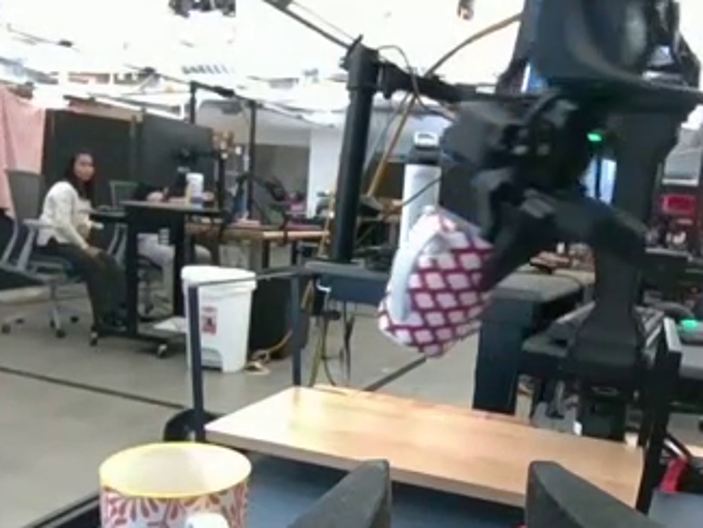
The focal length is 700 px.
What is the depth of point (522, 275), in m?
1.35
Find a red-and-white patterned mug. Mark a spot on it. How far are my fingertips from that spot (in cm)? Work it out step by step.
Where the fingertips would meet: at (462, 490), depth ≈ 11.0 cm
Red-and-white patterned mug: at (440, 282), depth ≈ 52.9 cm
Ahead = object depth - fingertip depth = 52.9 - 11.0 = 41.9 cm
Right of the fingertips ≈ 2.2 cm
Down from the fingertips ≈ -8.4 cm
Total distance = √(ahead² + right² + down²) = √(41.9² + 2.2² + (-8.4)²) = 42.8 cm
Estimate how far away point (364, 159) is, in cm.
132.1
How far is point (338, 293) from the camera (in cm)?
123.8
